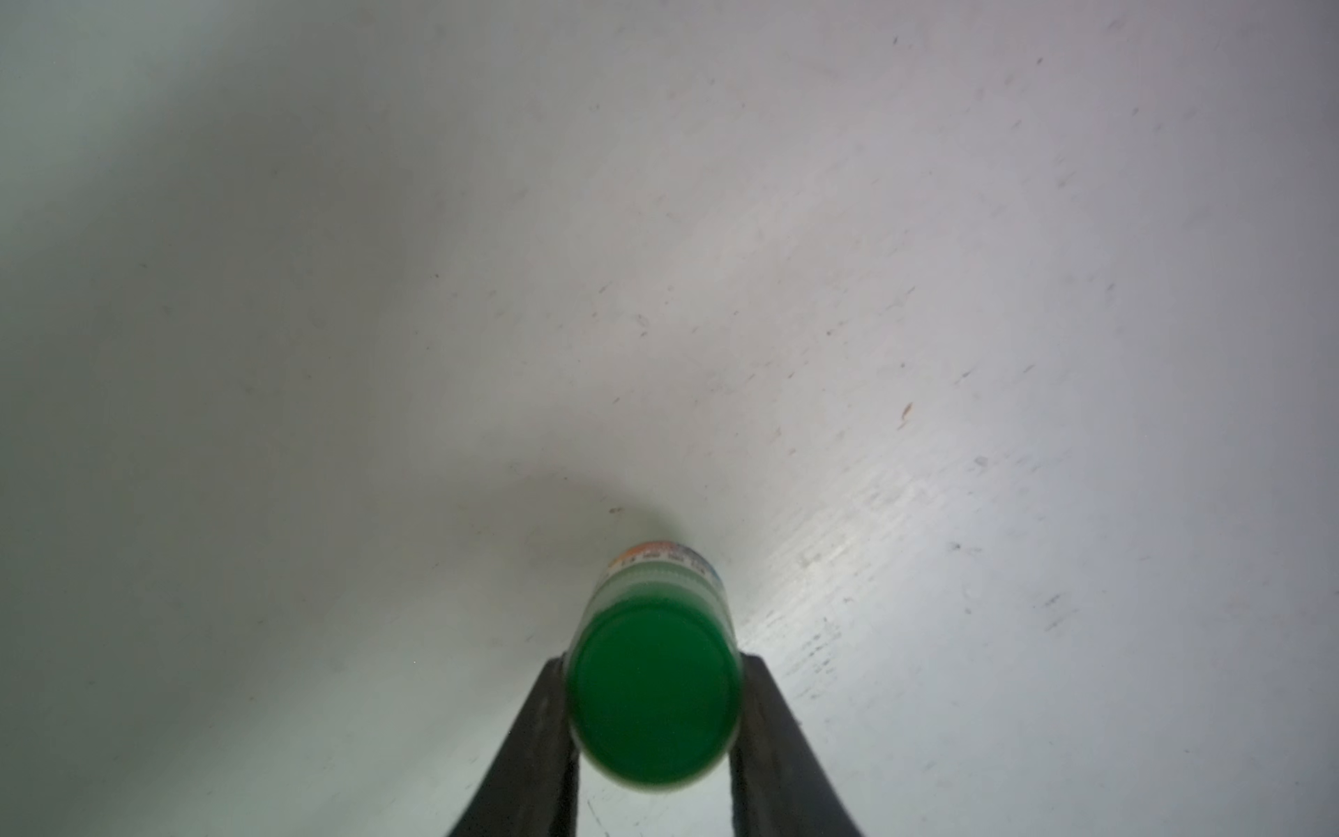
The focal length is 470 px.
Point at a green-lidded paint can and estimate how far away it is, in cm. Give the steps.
Pixel: (653, 658)
Edge pixels: (566, 673), (739, 657)
Apparent size = √((739 - 566)² + (673 - 657)²) = 174 px
Physical size ≈ 3.1 cm
Distance from the camera = focal length · physical size / apparent size = 470 · 3.1 / 174 = 8.4 cm
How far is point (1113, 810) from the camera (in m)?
0.131
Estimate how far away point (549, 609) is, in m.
0.134
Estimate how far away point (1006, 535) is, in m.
0.125
